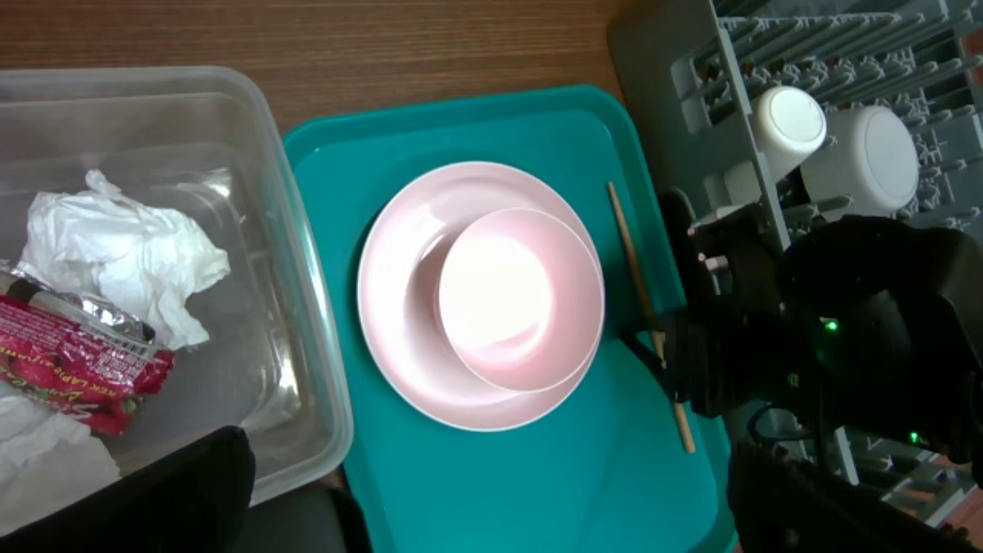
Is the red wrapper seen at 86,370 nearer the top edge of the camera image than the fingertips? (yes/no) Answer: yes
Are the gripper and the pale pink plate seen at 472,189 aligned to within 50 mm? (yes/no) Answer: yes
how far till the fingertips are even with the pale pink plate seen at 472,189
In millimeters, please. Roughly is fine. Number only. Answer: 281
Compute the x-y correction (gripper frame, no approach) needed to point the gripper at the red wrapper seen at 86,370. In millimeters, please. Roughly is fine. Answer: left 190 and down 68
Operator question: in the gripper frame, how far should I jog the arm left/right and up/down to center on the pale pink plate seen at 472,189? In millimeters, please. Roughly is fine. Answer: left 15 and down 29
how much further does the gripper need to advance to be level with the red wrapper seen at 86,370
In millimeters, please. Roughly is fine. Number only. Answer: 117
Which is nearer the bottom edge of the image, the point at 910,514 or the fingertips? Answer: the point at 910,514
